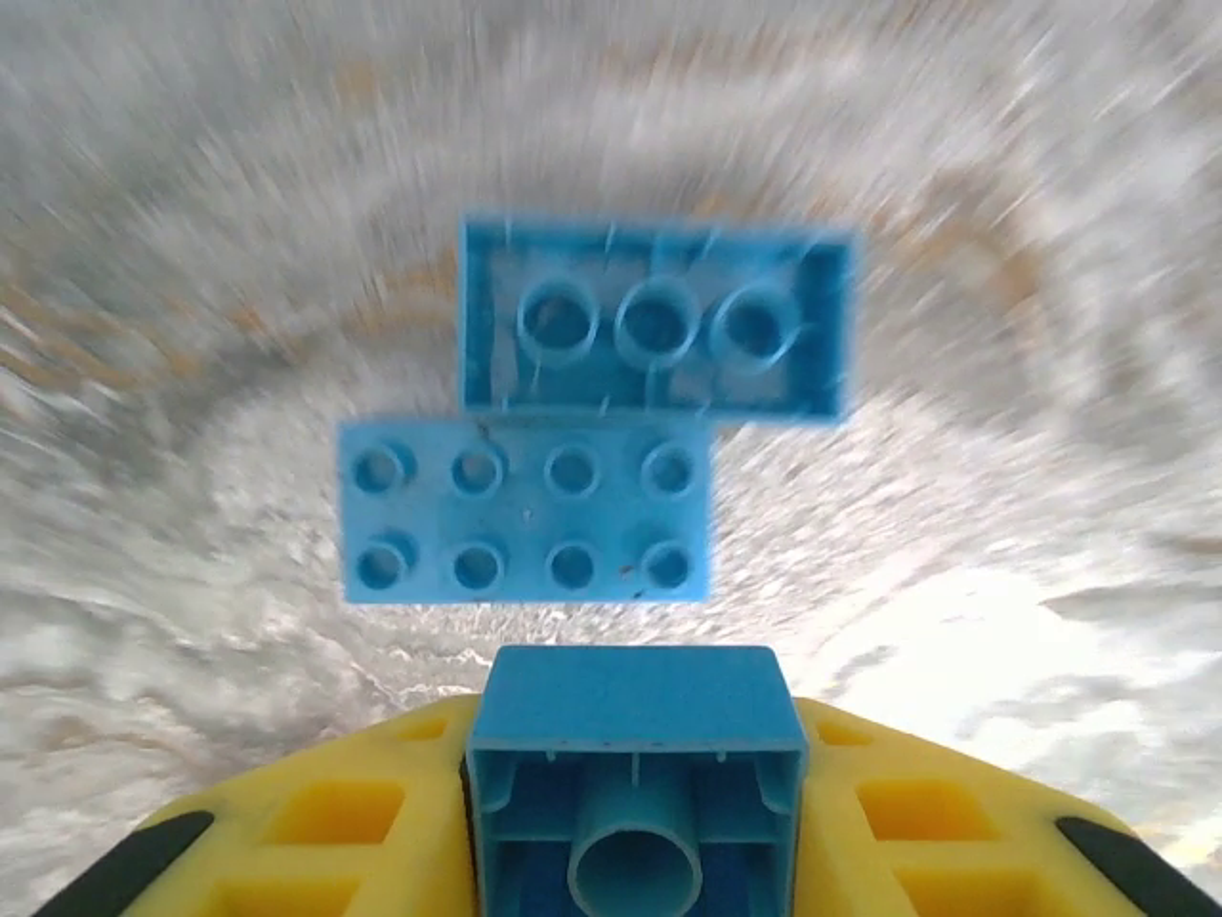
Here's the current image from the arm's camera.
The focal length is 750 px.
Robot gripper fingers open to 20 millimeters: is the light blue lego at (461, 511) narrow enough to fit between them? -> no
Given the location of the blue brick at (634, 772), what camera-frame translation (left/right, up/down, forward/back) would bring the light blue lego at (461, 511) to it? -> 28 millimeters to the right, 23 millimeters down, 51 millimeters back
